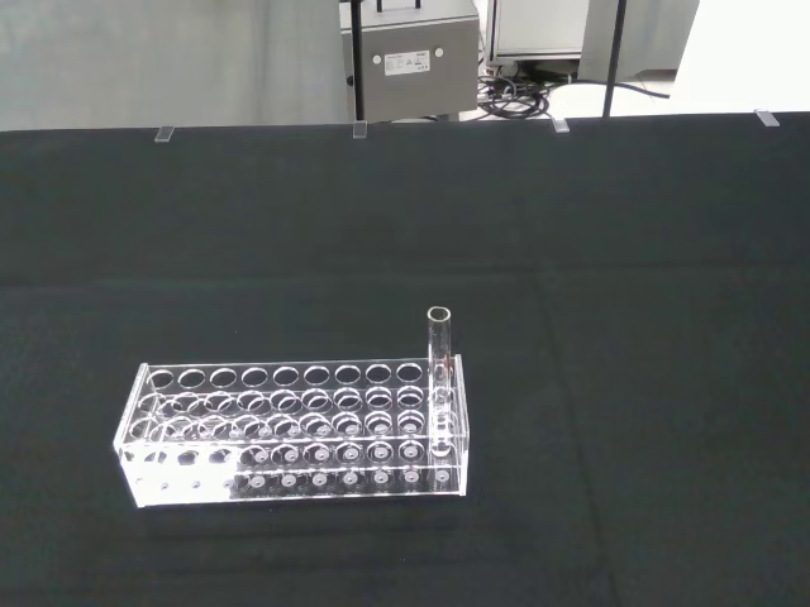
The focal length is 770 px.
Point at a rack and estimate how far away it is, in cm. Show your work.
Location: (295, 431)
Edge pixels: (116, 430), (468, 417)
Size in the image = √((468 − 116)² + (430 − 417)²) = 352 px
True size ≈ 25.3 cm
Depth = focal length × true size ÷ size in the image = 770 × 25.3 ÷ 352 = 55.3 cm
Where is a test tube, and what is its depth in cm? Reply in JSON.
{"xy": [439, 343], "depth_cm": 54.5}
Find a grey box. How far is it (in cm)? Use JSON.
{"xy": [414, 57], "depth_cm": 178.6}
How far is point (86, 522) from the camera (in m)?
0.576
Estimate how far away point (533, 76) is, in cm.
251.8
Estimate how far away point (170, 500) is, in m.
0.587
